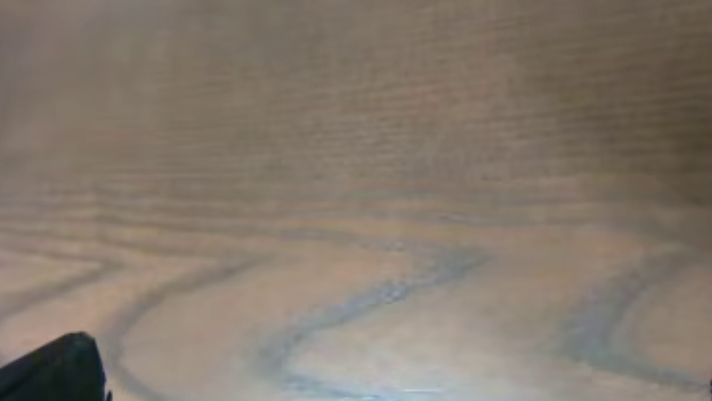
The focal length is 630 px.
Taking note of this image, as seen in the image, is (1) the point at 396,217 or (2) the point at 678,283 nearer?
(2) the point at 678,283

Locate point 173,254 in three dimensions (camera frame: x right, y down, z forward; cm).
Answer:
(-9.1, 2.7, 32.7)

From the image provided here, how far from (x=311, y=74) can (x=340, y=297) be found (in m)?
0.112

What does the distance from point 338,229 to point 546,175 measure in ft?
0.314

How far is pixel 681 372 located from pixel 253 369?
0.178 meters

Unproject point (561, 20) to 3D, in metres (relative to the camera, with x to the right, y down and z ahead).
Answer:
(0.090, -0.079, 0.264)

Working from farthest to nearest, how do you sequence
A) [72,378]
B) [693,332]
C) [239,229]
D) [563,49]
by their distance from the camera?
1. [239,229]
2. [563,49]
3. [693,332]
4. [72,378]

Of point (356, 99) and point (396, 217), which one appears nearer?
point (396, 217)

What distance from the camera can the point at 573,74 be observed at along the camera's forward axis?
0.257 m

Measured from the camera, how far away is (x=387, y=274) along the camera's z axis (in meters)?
0.275

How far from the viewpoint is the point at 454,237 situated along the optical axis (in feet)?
0.871

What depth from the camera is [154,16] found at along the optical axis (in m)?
0.372

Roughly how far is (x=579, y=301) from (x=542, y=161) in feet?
0.189

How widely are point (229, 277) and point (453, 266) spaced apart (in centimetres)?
11.1

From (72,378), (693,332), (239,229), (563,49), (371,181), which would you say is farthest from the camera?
(239,229)

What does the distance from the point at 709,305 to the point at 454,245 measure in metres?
0.098

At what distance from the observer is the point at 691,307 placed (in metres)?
0.222

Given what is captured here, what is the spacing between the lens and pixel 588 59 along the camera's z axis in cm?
25.6

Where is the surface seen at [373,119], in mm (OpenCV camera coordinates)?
(9, -38, 294)

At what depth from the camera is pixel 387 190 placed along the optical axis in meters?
0.283

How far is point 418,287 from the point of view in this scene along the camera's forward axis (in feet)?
0.878

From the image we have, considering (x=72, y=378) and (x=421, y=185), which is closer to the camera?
(x=72, y=378)

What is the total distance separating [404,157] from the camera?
0.283 meters
